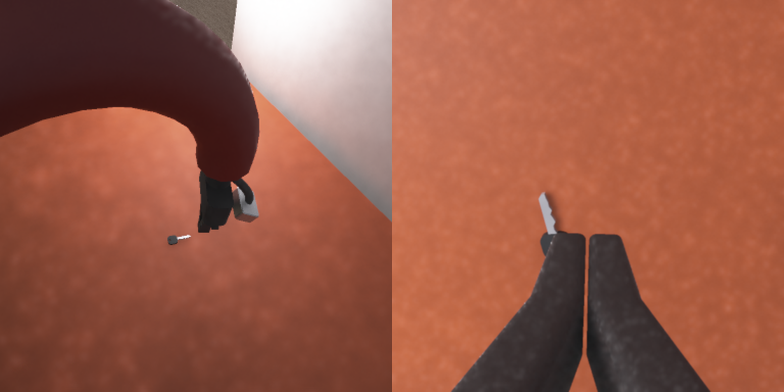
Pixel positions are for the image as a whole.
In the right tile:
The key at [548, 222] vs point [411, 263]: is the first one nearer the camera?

Yep.

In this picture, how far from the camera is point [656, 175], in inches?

About 6.1 inches.

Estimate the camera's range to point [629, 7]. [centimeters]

About 12.1 centimeters.

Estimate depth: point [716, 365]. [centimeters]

About 22.4 centimeters.

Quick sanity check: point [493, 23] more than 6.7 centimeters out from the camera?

Yep.

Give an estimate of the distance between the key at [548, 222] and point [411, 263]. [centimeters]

About 12.0 centimeters.

